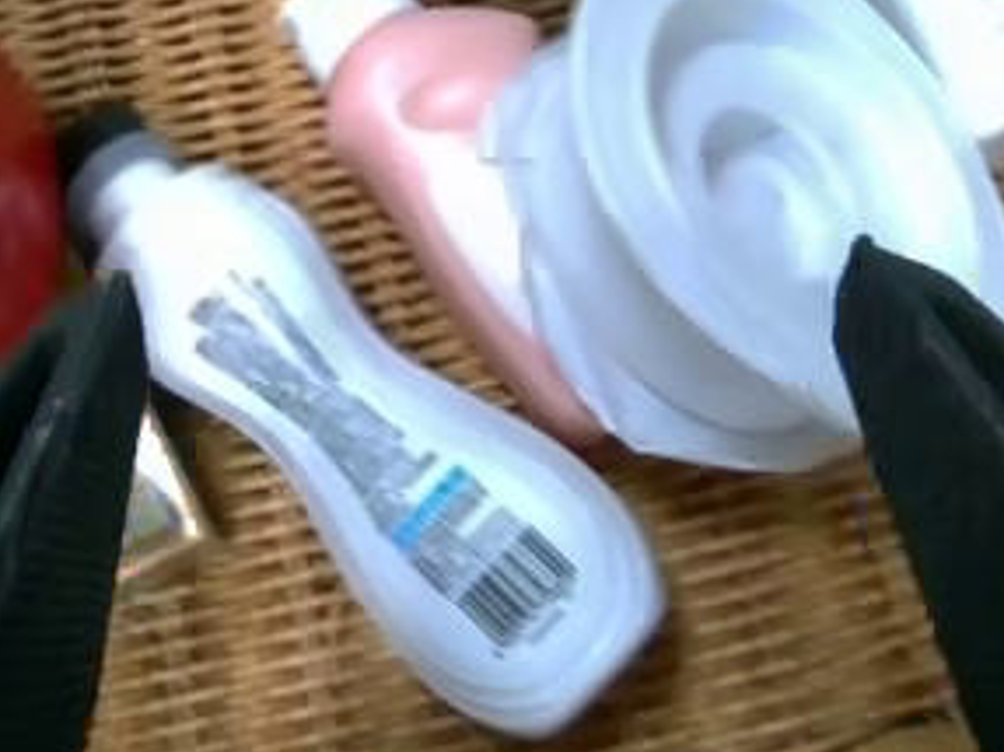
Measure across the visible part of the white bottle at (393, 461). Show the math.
Physical span ≈ 15.1 cm
Edge pixels: (65, 133), (609, 677)
Apparent span = √((609 − 65)² + (677 − 133)²) = 769 px
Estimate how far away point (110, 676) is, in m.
0.227
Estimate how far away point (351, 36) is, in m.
0.239
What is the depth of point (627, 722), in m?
0.224
